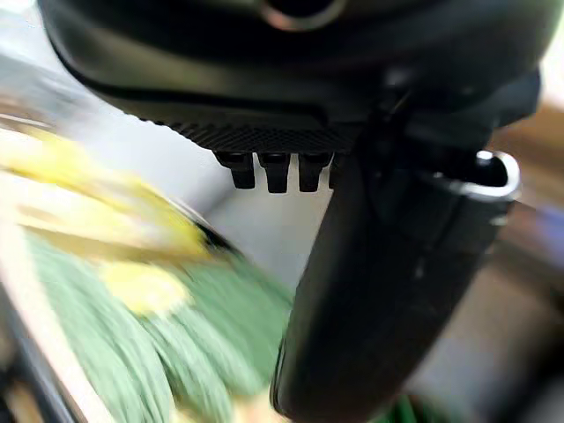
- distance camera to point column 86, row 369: 219 millimeters
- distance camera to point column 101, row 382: 221 millimeters
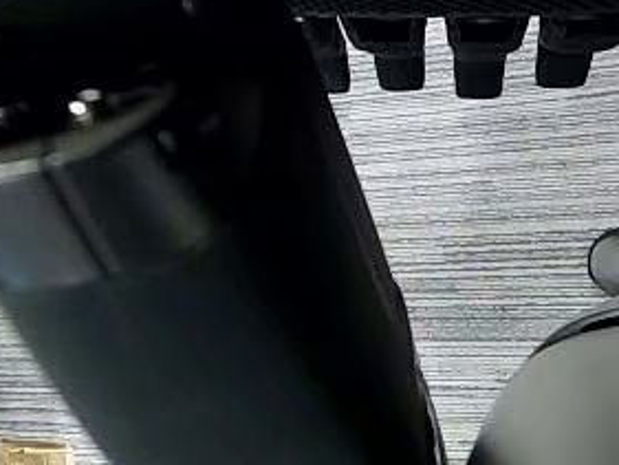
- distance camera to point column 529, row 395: 117 millimeters
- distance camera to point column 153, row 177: 56 millimeters
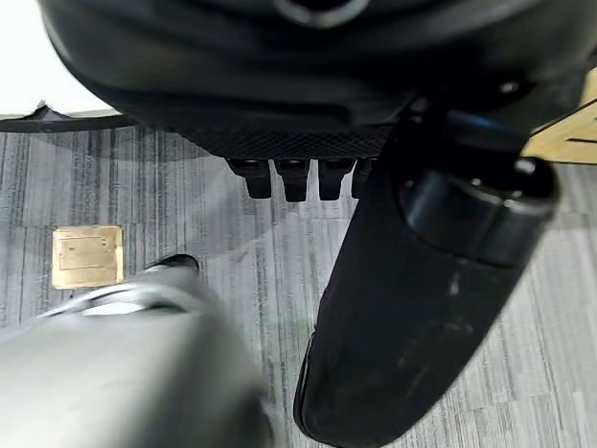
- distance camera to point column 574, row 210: 857 millimeters
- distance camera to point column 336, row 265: 66 millimeters
